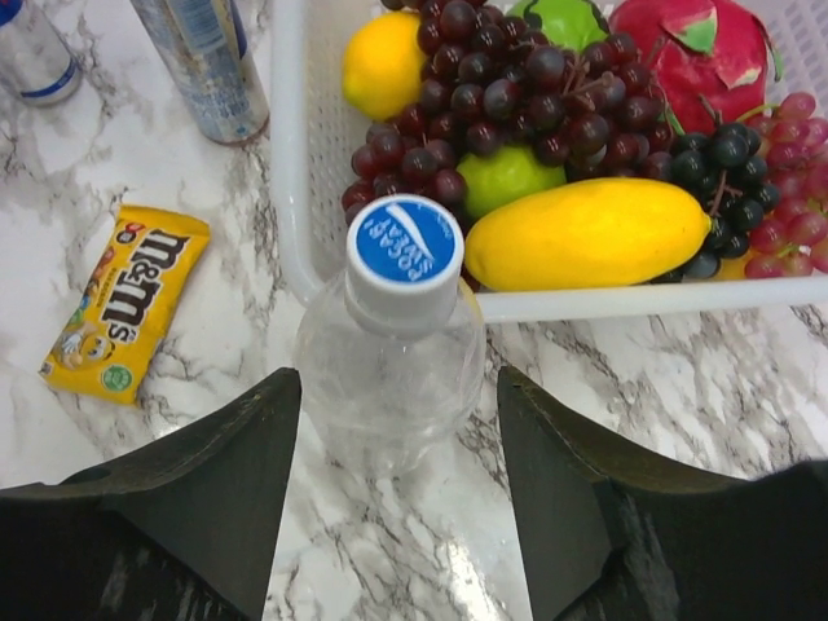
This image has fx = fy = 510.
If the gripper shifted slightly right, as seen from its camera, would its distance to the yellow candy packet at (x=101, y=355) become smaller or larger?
larger
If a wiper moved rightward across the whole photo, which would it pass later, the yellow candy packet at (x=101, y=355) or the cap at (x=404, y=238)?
the cap
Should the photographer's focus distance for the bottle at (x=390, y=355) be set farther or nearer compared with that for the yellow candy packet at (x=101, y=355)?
nearer
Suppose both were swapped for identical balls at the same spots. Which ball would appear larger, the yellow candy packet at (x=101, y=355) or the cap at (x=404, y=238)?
the cap
